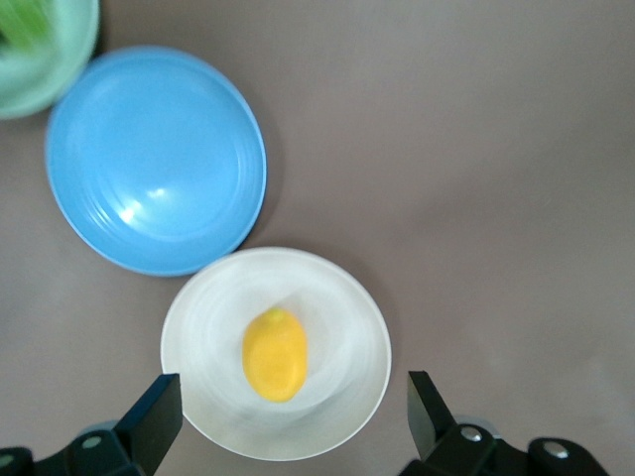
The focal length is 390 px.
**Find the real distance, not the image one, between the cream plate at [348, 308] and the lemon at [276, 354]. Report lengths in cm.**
7.9

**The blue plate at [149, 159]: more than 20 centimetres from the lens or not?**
yes

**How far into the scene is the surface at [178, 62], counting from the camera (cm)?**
32.6

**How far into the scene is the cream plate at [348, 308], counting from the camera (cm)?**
36.4

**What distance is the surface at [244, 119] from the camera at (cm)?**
33.7

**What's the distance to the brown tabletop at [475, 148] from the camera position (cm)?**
35.4

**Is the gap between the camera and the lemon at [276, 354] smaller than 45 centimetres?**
yes

